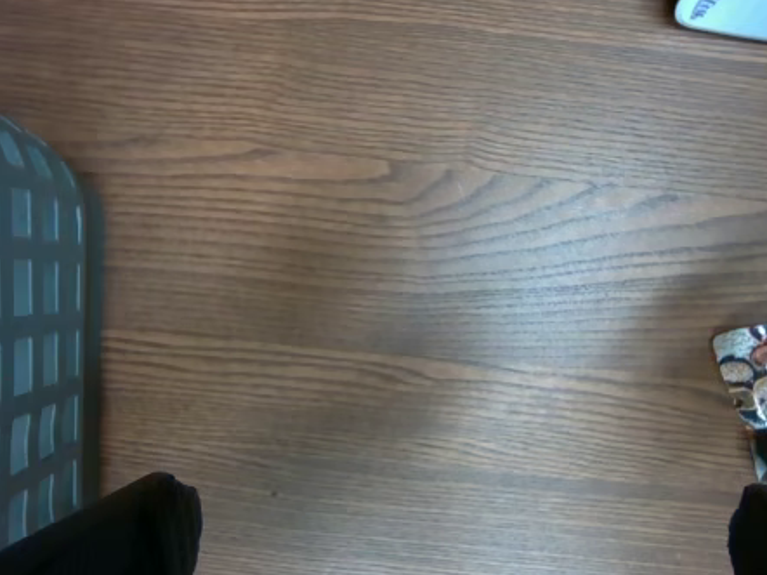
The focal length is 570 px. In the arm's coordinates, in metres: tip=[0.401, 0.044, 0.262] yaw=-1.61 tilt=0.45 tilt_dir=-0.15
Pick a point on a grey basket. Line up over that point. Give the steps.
Grey basket: at (0, 334)
Spot straight below the gripper: (435, 357)
Gap right in the picture ≈ -0.188 m
Gap up in the picture ≈ 0.020 m
Picture right, in the arm's axes = (cos(yaw), sin(yaw)) = (cos(-1.61), sin(-1.61)) = (-0.039, -0.999)
Picture up, in the arm's axes = (-sin(yaw), cos(yaw)) = (0.999, -0.039)
Move = gap right * picture right + gap up * picture up = -0.188 * (-0.039, -0.999) + 0.020 * (0.999, -0.039) = (0.027, 0.187) m
Goal = tip + move = (0.401, 0.044) + (0.027, 0.187) = (0.428, 0.231) m
Length of the move = sqrt(0.027^2 + 0.187^2) = 0.189 m
Lined up already (within 0.02 m)? 0.189 >= 0.02, so no
